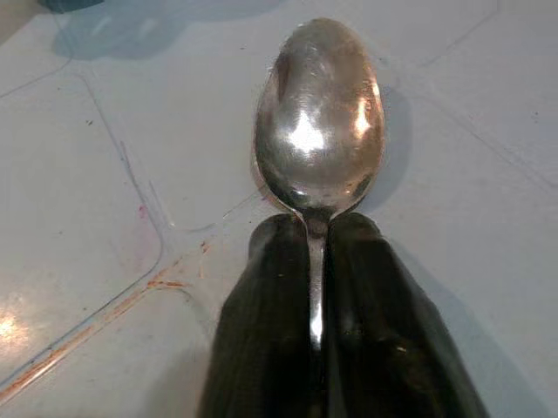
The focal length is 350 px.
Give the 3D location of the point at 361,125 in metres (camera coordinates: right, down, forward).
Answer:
(0.025, -0.023, 0.108)

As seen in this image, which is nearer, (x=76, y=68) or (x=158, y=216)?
(x=158, y=216)

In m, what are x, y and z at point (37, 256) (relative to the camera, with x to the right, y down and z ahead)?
(-0.072, 0.016, 0.104)

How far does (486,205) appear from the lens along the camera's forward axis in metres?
0.11

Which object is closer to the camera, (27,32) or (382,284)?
(382,284)

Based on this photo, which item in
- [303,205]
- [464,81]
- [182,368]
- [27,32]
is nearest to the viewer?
[182,368]

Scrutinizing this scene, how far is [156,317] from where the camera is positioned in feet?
0.31

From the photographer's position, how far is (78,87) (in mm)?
141

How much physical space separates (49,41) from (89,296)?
4.91 inches

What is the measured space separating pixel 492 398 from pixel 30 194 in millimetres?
143

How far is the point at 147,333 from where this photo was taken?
0.09m

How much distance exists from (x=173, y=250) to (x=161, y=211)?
0.01 metres

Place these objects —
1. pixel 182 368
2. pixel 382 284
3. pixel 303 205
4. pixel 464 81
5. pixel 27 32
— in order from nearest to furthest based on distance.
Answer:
pixel 382 284 < pixel 182 368 < pixel 303 205 < pixel 464 81 < pixel 27 32

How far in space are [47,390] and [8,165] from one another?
79 millimetres

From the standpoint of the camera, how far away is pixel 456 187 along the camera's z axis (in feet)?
0.36

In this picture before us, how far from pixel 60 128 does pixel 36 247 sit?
0.159ft

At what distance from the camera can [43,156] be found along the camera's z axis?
0.12 metres

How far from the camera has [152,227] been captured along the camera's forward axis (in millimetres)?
107

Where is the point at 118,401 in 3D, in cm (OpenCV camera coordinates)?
(-3.8, 4.8, 8.3)

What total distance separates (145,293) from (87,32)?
0.13 meters

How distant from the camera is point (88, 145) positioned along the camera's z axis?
12.5 centimetres

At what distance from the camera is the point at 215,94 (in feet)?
0.44

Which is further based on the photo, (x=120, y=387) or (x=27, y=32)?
(x=27, y=32)
